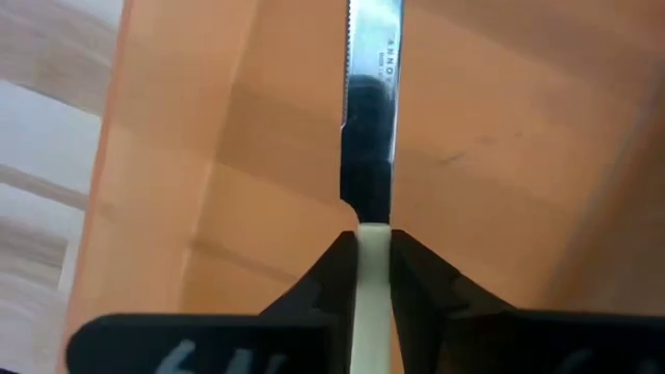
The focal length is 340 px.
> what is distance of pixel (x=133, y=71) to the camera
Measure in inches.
5.5 inches
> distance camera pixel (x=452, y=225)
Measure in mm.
159 millimeters
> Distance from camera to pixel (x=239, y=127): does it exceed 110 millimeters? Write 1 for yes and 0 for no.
1
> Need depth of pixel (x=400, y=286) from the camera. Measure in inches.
3.2 inches
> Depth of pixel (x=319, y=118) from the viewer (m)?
0.145 meters
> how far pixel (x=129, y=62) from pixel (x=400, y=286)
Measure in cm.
13.8 centimeters
